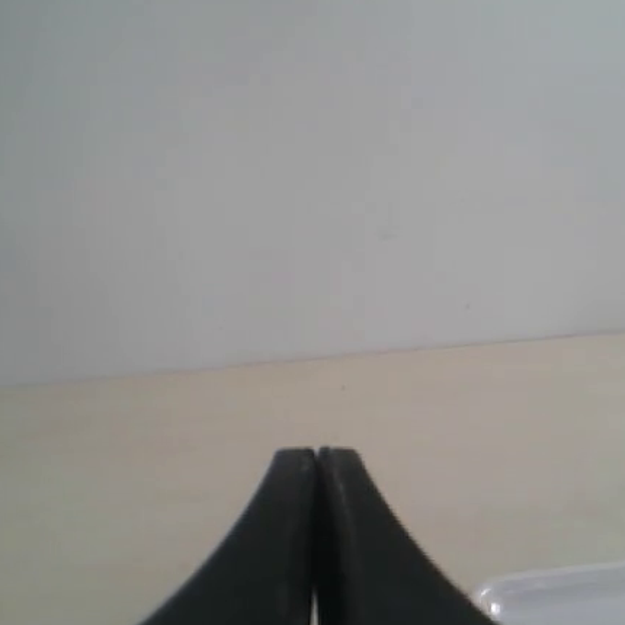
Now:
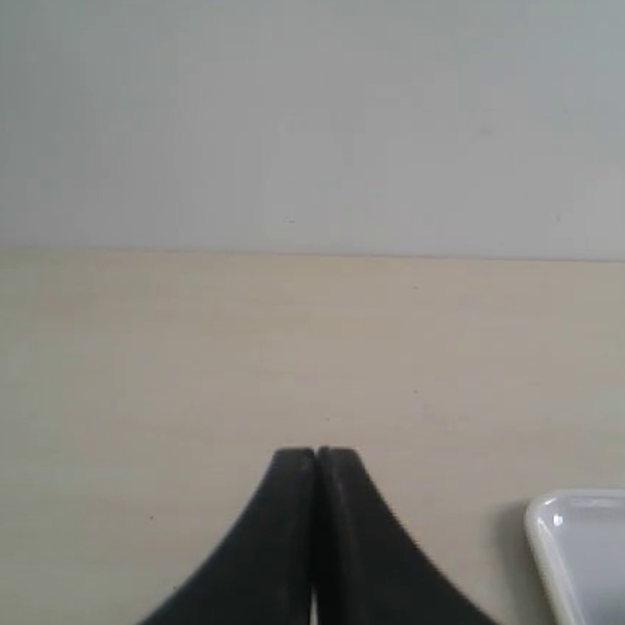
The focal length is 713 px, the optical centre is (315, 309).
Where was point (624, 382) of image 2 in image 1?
[545, 457]
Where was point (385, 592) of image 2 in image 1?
on the gripper
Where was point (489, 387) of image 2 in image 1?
[419, 479]
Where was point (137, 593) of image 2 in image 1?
out of view
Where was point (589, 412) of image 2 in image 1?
[516, 491]
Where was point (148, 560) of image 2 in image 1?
out of view
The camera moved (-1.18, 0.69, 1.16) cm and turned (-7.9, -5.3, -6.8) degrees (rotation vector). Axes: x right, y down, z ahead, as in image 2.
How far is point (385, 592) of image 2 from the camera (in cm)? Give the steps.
Same point in image 1: it moves with the camera, so can't triangulate
Estimated depth ≈ 7.5 cm
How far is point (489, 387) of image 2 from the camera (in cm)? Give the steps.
Same point in image 1: (419, 479)
Lens distortion: small
With the camera's turn undone = (419, 479) rotated by (7.9, 5.3, 6.8) degrees = (469, 395)
Shift in x = 469 − 489 = -20 px
Pixels from centre = 469 − 315 = 154 px
Depth = (focal length × move right − pixels from centre × move ahead) ÷ shift = (713 × (-1.18) − 154 × 1.16) ÷ (-20) = (-841.34 − 178.64) ÷ (-20) = -1019.98 ÷ (-20) = 51.0 cm
